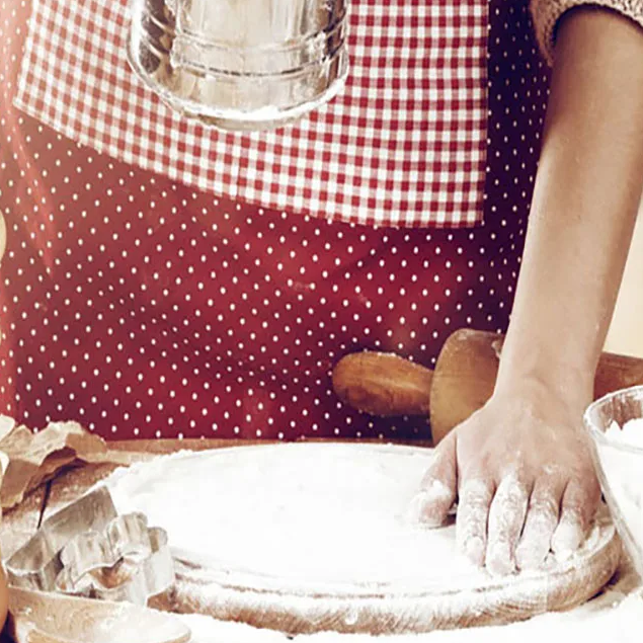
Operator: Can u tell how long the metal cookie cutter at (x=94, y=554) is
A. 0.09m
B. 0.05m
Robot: A
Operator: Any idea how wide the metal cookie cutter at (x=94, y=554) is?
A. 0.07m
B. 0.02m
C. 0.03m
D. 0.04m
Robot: A
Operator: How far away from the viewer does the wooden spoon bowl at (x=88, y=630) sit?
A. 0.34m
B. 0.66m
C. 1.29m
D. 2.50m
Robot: C
